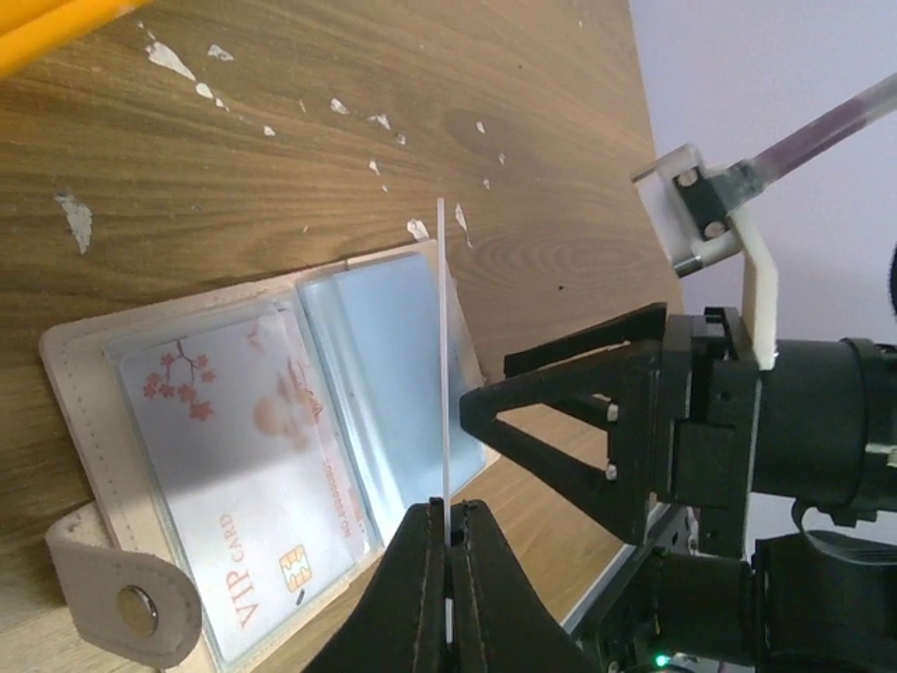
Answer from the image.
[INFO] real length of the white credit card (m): 0.086
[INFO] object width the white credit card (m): 0.054
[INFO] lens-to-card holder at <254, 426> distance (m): 0.158
